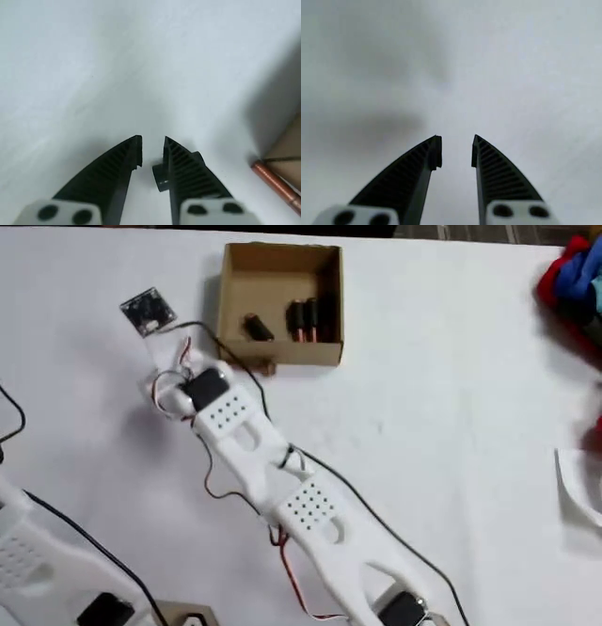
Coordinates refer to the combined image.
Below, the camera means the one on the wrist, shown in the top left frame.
(1) how far away is pixel (65, 12) from the camera in this shot
a: 20.2 cm
b: 9.2 cm
Solution: a
(2) how far away is the black sleeve seen at (159, 177) from the camera in this shot
a: 20.1 cm
b: 14.3 cm
c: 10.2 cm
d: 7.2 cm
Solution: b
(3) how far away is the copper bolt seen at (275, 181) from the camera in this shot
a: 30.7 cm
b: 14.1 cm
Solution: b
(4) how far away is pixel (82, 7) from the camera in this shot
a: 20.2 cm
b: 39.6 cm
c: 77.5 cm
Solution: a
(5) how far away is pixel (71, 174) from the camera in this shot
a: 8.2 cm
b: 31.0 cm
c: 4.2 cm
d: 15.9 cm
Solution: d
